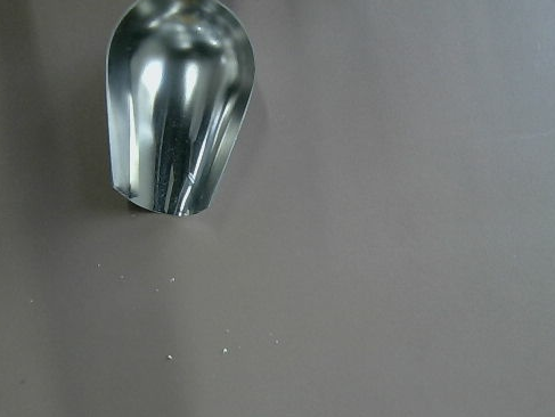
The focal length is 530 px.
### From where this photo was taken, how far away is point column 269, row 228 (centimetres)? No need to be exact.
~38 centimetres

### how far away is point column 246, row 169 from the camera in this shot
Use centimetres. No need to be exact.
~38 centimetres

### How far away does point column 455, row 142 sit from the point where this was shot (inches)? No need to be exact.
~15 inches

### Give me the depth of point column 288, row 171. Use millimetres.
~385 millimetres

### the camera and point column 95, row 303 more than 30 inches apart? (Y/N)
N

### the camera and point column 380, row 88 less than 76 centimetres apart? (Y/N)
Y

